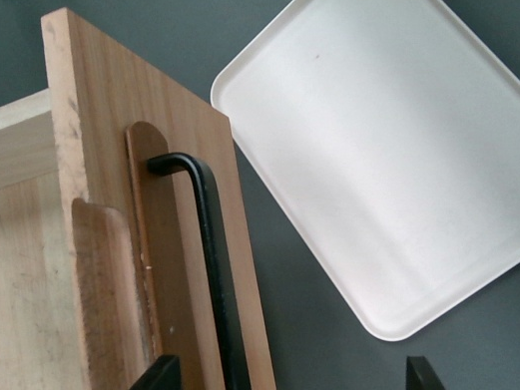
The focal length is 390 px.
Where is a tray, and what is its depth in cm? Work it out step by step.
Position in the image: (418, 168)
Edges: (287, 213), (503, 64)
Size in the image = √((503 − 287)² + (213 − 64)²) = 262 px
Real size ≈ 27.3 cm
Depth = focal length × real size / size in the image = 390 × 27.3 / 262 = 40.6 cm
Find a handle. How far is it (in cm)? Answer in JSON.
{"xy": [172, 163], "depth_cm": 18.6}
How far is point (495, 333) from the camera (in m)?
0.379
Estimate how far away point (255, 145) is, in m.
0.468
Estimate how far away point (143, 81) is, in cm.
20.7
